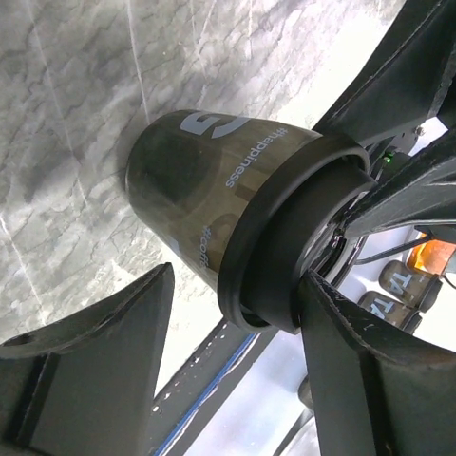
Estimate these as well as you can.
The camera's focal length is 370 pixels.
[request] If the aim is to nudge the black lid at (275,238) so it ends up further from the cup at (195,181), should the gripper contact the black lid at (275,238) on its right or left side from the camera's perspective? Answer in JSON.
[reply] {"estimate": "left"}
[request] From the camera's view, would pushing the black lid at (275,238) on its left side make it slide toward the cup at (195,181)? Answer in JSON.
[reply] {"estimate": "no"}
